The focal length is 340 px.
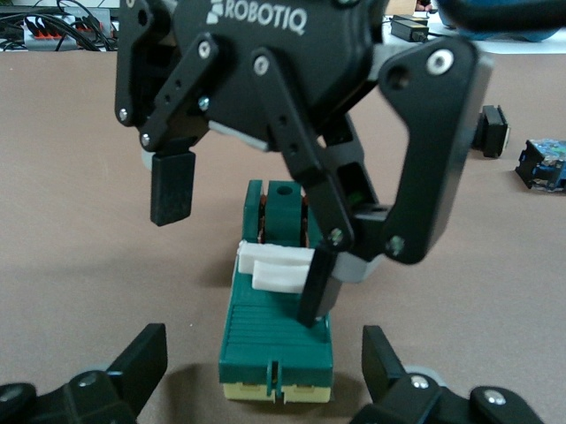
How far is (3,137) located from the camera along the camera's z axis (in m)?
0.341

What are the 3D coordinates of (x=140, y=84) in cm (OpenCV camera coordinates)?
(-6.3, -5.7, 14.8)

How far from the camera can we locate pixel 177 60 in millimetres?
153

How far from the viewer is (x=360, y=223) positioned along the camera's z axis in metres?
0.109

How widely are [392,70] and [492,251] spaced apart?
6.91 inches

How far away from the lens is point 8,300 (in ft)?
0.595

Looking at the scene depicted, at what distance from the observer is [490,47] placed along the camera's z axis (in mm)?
703

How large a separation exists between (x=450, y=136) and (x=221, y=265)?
0.498 feet

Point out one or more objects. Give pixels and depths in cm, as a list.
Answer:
- switch (276, 332): 13.4 cm

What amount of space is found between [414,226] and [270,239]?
0.295ft

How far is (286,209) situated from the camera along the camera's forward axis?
6.75 inches

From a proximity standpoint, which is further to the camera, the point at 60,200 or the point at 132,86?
the point at 60,200

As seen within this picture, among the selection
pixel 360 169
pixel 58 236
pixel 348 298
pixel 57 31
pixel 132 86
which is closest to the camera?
pixel 360 169

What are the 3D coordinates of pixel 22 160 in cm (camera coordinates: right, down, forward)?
(-23.5, -5.0, 30.4)

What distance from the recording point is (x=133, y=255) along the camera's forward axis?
8.24 inches

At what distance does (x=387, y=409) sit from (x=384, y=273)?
0.387 ft

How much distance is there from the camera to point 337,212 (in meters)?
0.107

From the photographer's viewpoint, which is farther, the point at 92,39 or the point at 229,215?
the point at 92,39
